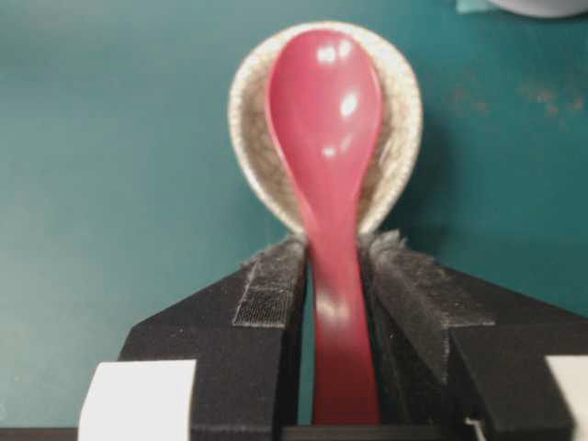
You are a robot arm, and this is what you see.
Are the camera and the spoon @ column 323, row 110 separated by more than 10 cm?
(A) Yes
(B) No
(A)
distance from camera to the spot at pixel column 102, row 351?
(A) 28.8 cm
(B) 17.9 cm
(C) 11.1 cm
(B)
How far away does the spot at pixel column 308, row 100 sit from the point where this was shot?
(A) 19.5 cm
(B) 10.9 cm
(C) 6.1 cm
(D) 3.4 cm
(A)
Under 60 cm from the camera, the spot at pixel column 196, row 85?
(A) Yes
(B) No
(A)
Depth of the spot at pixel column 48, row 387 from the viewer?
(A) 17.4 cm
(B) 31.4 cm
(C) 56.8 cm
(A)
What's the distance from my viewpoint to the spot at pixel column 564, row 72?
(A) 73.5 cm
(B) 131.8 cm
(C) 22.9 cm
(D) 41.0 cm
(C)
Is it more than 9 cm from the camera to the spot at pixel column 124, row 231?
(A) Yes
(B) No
(A)
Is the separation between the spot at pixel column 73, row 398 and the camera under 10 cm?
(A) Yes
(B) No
(B)
